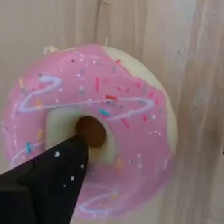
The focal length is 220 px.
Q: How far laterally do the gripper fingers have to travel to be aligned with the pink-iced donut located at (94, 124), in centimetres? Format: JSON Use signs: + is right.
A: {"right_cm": -3}
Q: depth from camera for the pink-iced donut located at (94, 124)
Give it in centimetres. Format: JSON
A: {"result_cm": 11}
